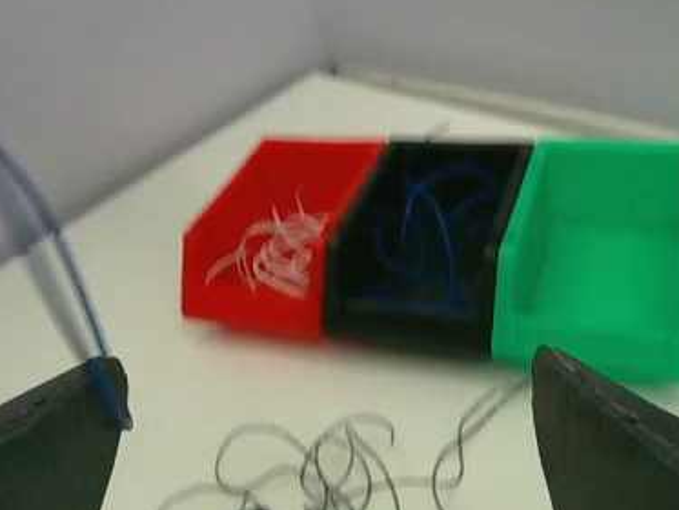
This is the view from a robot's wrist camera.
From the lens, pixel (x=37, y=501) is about 0.107 m away.
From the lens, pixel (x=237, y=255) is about 0.577 m away.
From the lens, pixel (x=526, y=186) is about 0.496 m away.
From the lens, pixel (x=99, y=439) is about 0.133 m away.
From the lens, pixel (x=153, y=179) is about 0.798 m away.
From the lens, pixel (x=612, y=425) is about 0.102 m away.
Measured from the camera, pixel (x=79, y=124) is 0.749 m away.
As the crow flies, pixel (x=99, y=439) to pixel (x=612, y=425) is 0.090 m.
